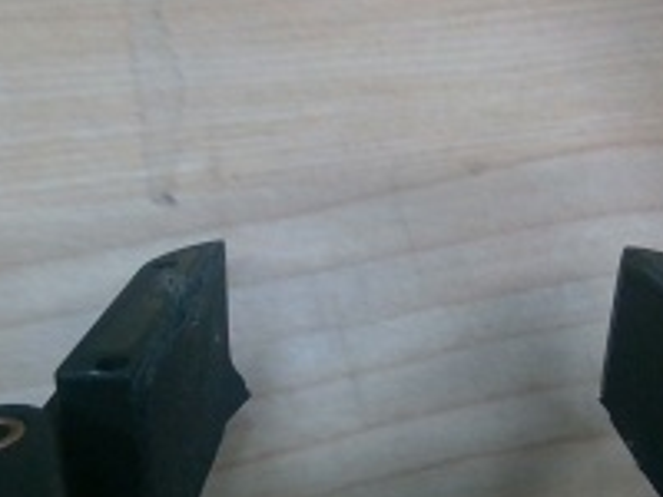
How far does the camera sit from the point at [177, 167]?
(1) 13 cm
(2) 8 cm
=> 1
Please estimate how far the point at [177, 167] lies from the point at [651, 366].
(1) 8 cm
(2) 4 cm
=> 1
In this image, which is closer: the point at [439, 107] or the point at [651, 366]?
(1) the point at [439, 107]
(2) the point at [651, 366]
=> 2
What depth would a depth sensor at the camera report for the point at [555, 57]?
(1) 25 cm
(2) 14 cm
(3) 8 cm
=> 2
